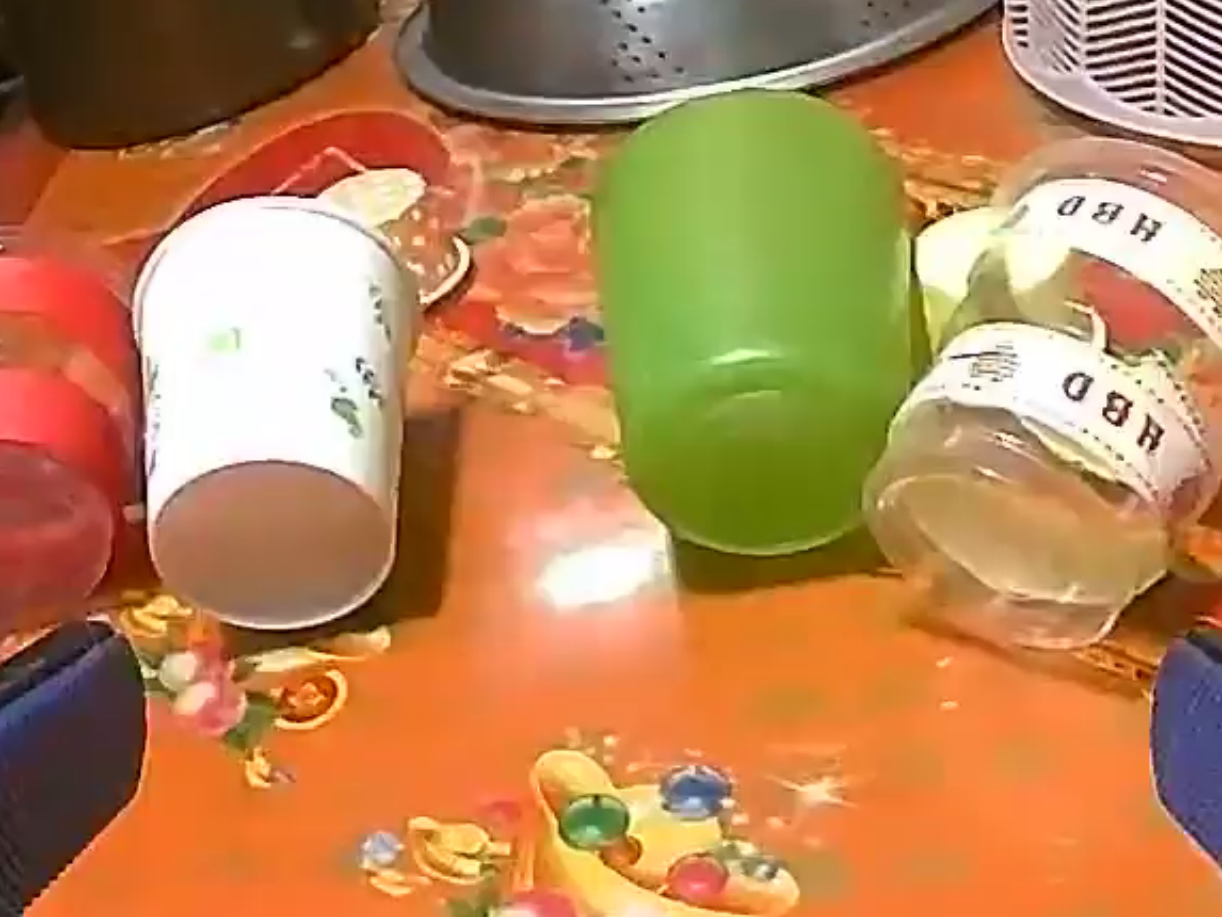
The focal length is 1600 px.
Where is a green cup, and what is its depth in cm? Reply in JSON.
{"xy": [760, 323], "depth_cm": 31.0}
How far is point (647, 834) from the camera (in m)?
0.278
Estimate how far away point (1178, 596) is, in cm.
29.9
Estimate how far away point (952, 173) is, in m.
0.464
